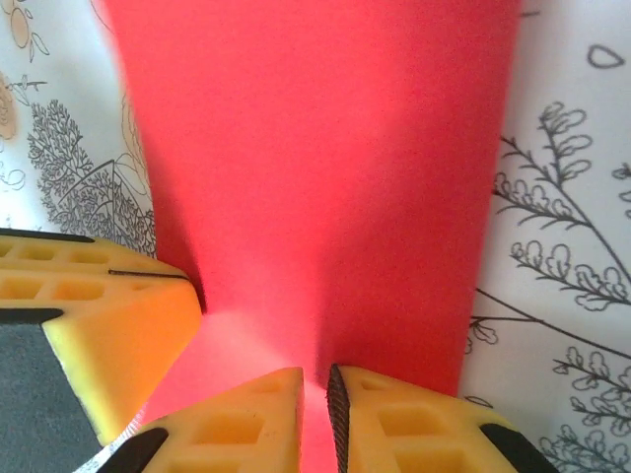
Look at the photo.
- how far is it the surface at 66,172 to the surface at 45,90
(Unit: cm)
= 2.8
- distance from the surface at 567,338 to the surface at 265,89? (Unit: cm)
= 7.1
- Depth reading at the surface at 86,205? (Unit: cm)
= 13.8
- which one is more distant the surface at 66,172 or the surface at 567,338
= surface at 66,172
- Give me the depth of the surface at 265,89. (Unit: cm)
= 7.8
